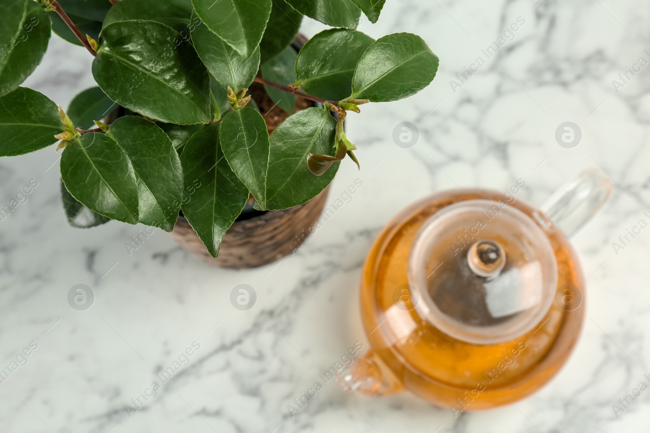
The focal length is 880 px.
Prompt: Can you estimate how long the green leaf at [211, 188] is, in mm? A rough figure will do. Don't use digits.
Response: Sixty-one millimetres.

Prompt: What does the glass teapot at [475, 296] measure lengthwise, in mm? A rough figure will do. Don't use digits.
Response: Two hundred one millimetres.

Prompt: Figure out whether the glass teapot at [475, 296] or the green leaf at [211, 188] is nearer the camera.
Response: The green leaf.

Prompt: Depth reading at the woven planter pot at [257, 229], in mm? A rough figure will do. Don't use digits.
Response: Four hundred ninety-eight millimetres.

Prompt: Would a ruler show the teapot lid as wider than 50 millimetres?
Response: Yes.

